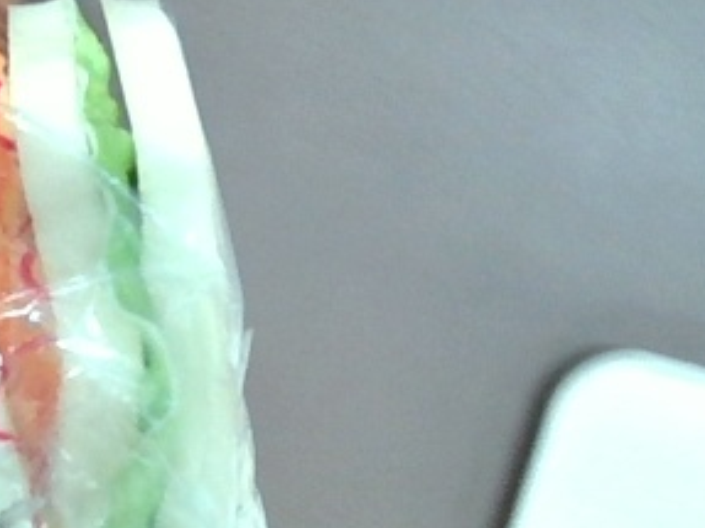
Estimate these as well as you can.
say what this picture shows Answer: a plastic-wrapped item that looks like a sandwich on the left and part of a white, round-cornered object at the bottom right, on a grey surface.
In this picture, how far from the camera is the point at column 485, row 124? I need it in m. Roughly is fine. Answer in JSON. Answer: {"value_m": 0.41}
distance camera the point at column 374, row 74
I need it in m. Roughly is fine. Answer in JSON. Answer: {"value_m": 0.40}
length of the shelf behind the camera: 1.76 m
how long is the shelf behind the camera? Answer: 1.76 m
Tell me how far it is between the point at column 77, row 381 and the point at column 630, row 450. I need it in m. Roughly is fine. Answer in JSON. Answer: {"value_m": 0.35}
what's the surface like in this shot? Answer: it's a plain, smooth-looking grey surface.
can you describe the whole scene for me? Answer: on the left there's what looks like a sandwich in clear plastic wrap, with pale layers, a frilly green filling and something orange. a white object with a rounded corner pokes in at the bottom right. the rest is a plain grey surface, and the picture is a bit blurry.
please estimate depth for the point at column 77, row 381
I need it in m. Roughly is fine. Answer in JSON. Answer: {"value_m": 0.12}
